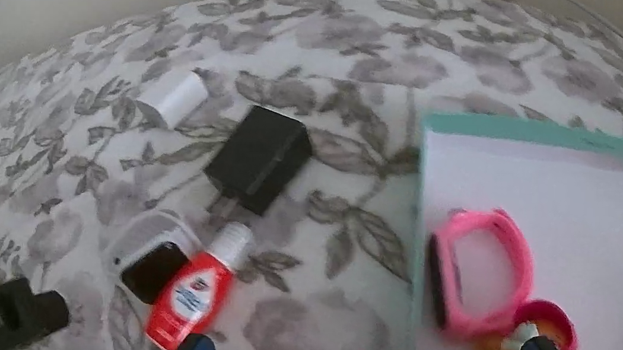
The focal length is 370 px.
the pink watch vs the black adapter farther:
the black adapter
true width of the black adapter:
5.6 cm
